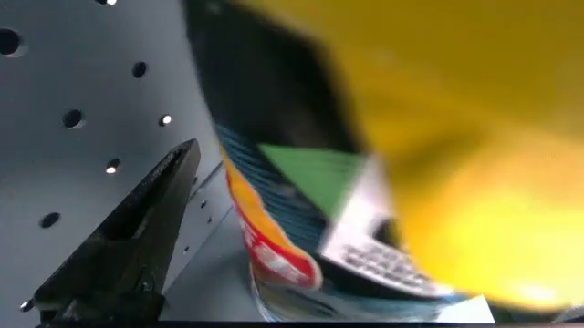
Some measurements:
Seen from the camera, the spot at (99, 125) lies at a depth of 9.0 centimetres.
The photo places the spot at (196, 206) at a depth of 16.9 centimetres.
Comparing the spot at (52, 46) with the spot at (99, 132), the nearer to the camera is the spot at (52, 46).
